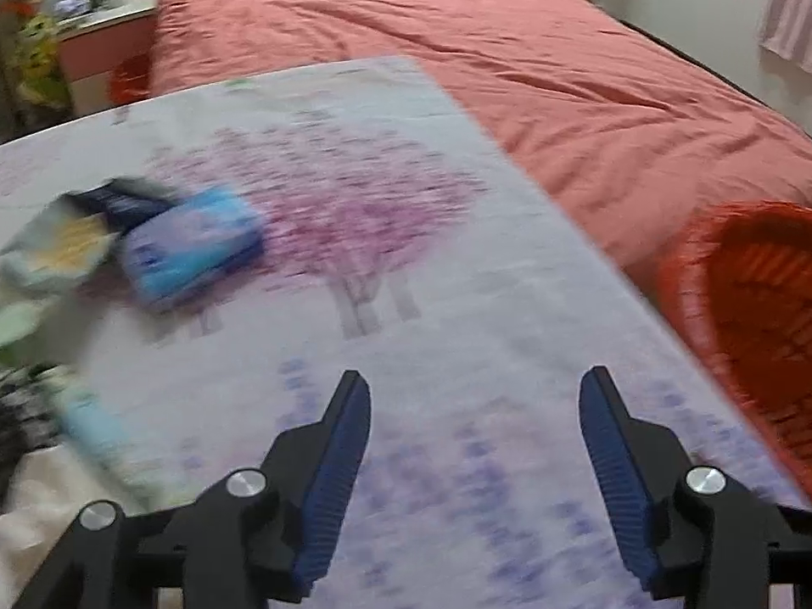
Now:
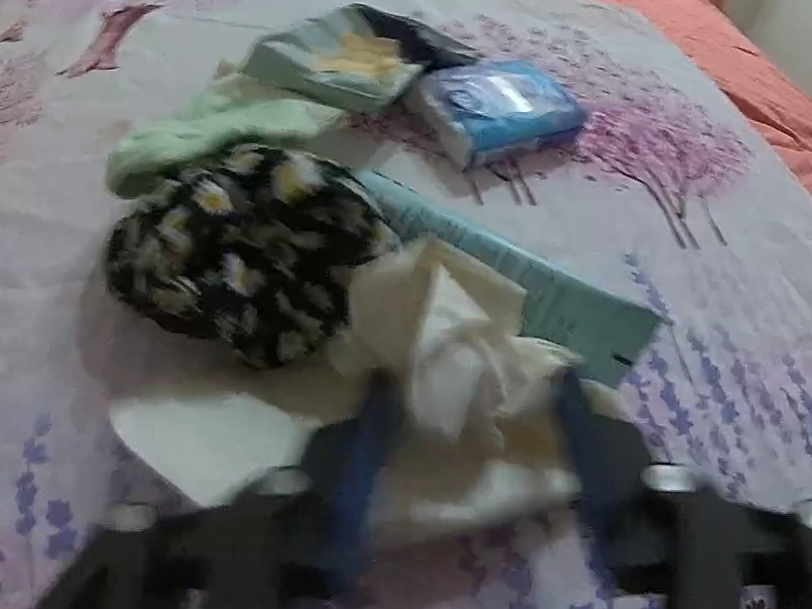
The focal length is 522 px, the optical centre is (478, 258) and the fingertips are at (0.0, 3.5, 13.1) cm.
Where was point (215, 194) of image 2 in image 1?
out of view
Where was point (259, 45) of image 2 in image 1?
out of view
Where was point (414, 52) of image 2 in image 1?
[110, 221]
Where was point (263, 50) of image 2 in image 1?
[1, 262]
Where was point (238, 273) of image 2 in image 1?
out of view
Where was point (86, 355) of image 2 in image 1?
out of view
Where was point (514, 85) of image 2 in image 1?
[193, 223]
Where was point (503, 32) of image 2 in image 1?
[237, 143]
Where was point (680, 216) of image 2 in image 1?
[363, 302]
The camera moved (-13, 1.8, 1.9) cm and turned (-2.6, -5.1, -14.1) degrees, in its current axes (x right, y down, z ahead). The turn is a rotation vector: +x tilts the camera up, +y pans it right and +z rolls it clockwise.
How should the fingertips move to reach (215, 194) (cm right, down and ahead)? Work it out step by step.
Match in image 1: out of view, so can't triangulate
Depth by eye ≈ 11.3 cm
Right of the camera ≈ -6.3 cm
Down from the camera ≈ -1.5 cm
From the fingertips = (right, down, depth) − fingertips = (-6.3, -1.5, 11.3) − (0.0, 3.5, 13.1) = (-6.3, -5.0, -1.8) cm
Between the fingers? no
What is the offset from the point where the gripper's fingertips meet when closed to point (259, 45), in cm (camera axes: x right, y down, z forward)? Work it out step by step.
Match in image 1: out of view, so can't triangulate
Depth by eye ≈ 16.8 cm
Right of the camera ≈ -8.0 cm
Down from the camera ≈ -7.8 cm
From the fingertips = (right, down, depth) − fingertips = (-8.0, -7.8, 16.8) − (0.0, 3.5, 13.1) = (-8.0, -11.3, 3.7) cm
Between the fingers? no
